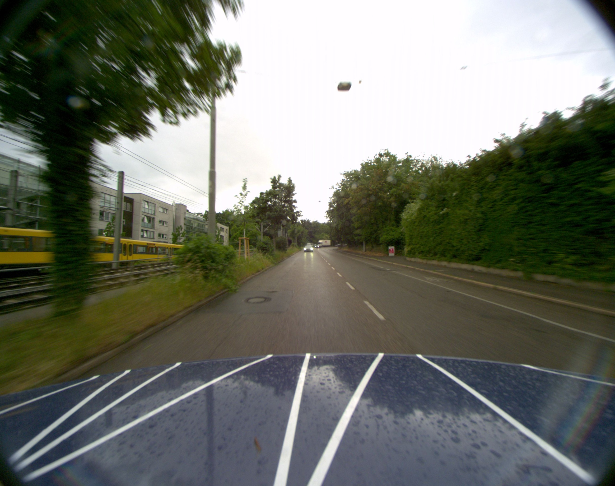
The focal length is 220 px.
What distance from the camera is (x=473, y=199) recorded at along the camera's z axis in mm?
11025

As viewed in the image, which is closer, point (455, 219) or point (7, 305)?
point (7, 305)

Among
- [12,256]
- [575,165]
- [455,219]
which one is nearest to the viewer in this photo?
[575,165]

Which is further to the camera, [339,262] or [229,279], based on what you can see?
[339,262]

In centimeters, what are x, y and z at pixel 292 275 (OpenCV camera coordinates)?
(-90, 165, 1175)

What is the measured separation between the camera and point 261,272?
41.7 ft

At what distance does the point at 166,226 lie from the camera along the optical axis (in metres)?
45.3

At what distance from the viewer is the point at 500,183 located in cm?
951

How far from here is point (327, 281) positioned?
9.66m

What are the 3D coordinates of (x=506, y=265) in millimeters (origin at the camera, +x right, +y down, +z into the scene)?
(8353, 839, 9138)

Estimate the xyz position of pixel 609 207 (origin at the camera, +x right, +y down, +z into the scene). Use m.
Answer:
(8.52, -1.06, 6.12)

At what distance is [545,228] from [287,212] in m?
18.2

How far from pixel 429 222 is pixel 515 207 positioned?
6374 millimetres

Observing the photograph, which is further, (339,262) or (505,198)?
(339,262)

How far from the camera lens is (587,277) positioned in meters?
6.47

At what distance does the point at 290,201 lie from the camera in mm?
23350

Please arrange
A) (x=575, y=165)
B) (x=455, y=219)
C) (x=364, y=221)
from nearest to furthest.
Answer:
(x=575, y=165)
(x=455, y=219)
(x=364, y=221)

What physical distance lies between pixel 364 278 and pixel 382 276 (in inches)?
49.3

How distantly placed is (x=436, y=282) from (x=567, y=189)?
5084 mm

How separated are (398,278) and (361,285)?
2755 mm

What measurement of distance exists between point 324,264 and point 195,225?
48757mm

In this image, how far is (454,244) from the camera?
12366mm

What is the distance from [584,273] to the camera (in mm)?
6534
